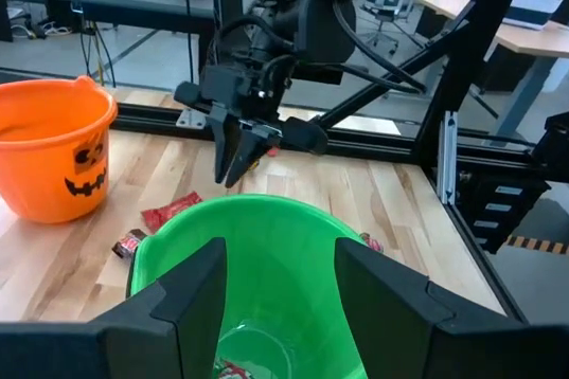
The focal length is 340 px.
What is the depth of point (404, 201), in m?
0.522
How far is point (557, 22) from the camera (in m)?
2.169
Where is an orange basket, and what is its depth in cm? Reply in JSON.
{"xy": [30, 125], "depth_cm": 44.2}
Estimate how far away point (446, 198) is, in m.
0.531
